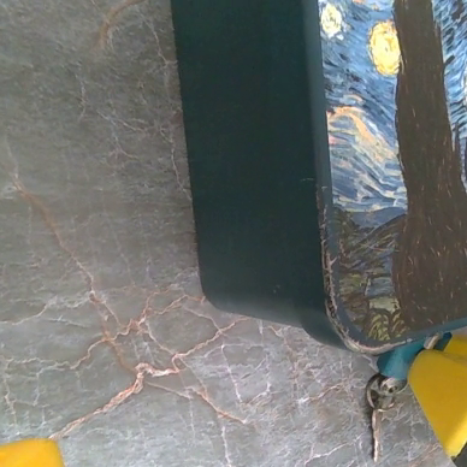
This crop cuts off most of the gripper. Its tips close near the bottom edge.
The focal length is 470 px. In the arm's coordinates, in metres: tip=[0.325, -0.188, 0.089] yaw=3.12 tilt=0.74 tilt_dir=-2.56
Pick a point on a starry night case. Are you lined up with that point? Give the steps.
Starry night case: pixel (417, 166)
Spot straight below the gripper: (158, 383)
Gap right in the image ≈ 0.037 m
Gap up in the image ≈ 0.062 m
Image right, in the arm's axes = (cos(yaw), sin(yaw)) = (cos(3.12), sin(3.12)) = (-1.000, 0.022)
Image up, in the arm's axes = (-sin(yaw), cos(yaw)) = (-0.022, -1.000)
Move = gap right × image right + gap up × image up = 0.037 × (-1.000, 0.022) + 0.062 × (-0.022, -1.000) = (-0.038, -0.061) m
Target = tip + move = (0.325, -0.188) + (-0.038, -0.061) = (0.287, -0.249) m
Length of the move = √((-0.038)² + (-0.061)²) = 0.072 m
Lined up (within 0.02 m)? 0.072 ≥ 0.02, so no
